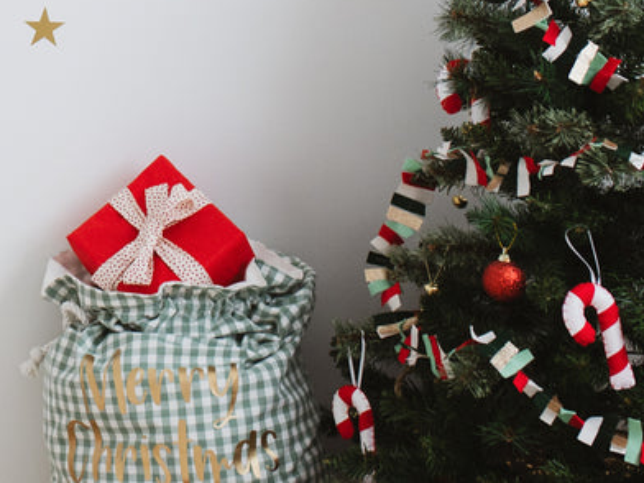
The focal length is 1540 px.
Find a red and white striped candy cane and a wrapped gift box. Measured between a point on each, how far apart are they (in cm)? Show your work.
Red and white striped candy cane: at (357, 404), depth ≈ 218.0 cm
Wrapped gift box: at (183, 234), depth ≈ 232.7 cm
Difference in the image plane ≈ 35.1 cm
Depth difference = 232.7 - 218.0 = 14.7 cm
Distance = √(difference in the image plane² + depth difference²) = √(35.1² + 14.7²) = 38.1 cm
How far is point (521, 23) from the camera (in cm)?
204.0
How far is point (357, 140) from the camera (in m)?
2.497
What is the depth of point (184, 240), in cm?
232.1
